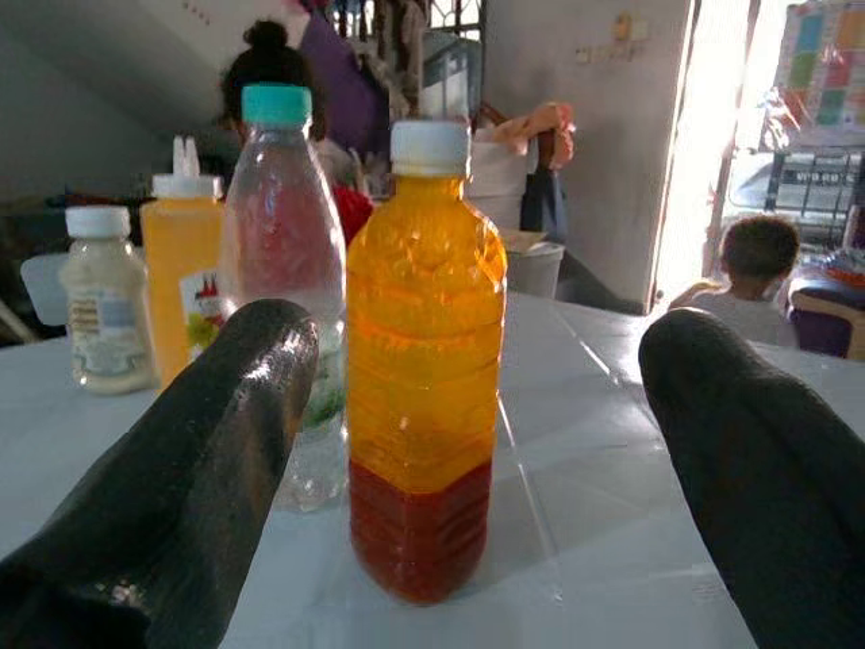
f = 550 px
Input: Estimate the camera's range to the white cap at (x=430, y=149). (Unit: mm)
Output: 183 millimetres.
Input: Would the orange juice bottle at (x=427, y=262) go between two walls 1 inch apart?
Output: Nope.
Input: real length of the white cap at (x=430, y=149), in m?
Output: 0.027 metres.
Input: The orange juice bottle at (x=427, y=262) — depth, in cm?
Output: 18.3 centimetres.
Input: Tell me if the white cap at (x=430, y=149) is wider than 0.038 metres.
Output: Nope.
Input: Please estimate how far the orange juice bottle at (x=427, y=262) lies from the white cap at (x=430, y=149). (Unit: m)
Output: 0.038 metres.
